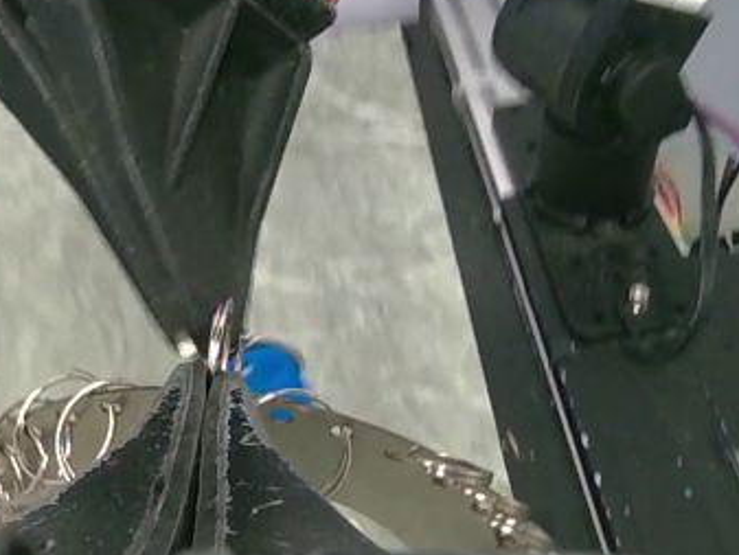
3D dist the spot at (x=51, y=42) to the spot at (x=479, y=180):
17 inches.
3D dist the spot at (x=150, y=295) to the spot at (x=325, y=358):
12 inches.
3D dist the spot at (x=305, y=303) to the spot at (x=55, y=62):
13 inches.
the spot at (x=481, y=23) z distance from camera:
26 inches.
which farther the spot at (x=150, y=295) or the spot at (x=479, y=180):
The spot at (x=479, y=180).
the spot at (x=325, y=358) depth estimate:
18 inches.
